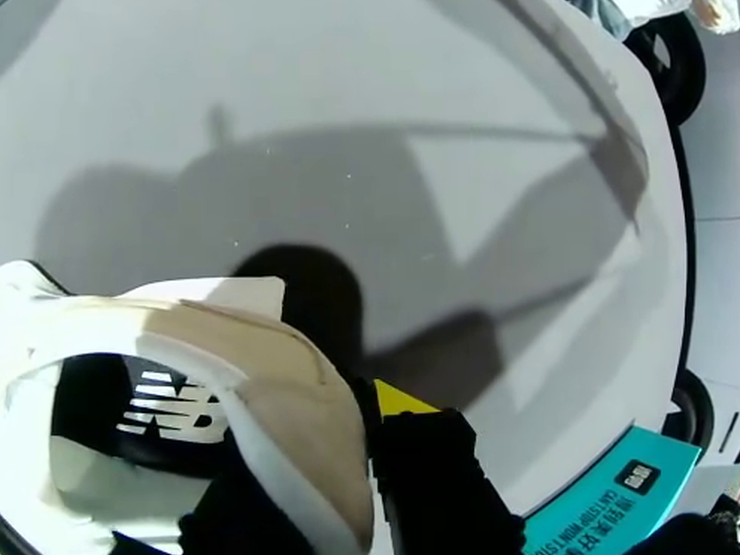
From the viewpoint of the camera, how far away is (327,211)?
157 millimetres

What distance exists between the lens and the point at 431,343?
181mm

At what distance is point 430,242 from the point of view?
17.7 cm

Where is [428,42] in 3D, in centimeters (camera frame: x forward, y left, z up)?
(17.1, -4.2, 16.2)

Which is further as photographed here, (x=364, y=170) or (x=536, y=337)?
(x=536, y=337)

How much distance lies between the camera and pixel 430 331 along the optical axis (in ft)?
0.590

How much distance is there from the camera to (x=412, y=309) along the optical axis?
0.175 meters

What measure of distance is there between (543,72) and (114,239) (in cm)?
34.7

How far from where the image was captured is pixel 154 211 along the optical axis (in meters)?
0.127

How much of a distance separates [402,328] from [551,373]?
15.1 cm

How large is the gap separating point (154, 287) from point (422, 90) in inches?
7.45

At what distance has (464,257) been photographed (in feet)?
0.607

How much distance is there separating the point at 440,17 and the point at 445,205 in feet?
0.504

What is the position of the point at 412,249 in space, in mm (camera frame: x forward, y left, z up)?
(173, -23, 15)

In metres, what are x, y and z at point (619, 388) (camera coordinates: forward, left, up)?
(0.280, -0.308, -0.140)

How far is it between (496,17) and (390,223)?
0.746ft

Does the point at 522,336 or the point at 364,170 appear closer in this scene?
the point at 364,170

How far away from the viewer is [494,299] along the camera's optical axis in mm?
195

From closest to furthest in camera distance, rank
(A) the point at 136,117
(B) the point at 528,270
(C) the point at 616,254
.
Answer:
(A) the point at 136,117 → (B) the point at 528,270 → (C) the point at 616,254

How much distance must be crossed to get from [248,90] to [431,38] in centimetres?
13.3

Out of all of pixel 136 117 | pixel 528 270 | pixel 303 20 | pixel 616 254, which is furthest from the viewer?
pixel 616 254

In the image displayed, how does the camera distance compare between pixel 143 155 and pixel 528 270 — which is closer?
pixel 143 155

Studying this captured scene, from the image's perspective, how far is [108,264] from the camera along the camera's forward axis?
0.119 meters
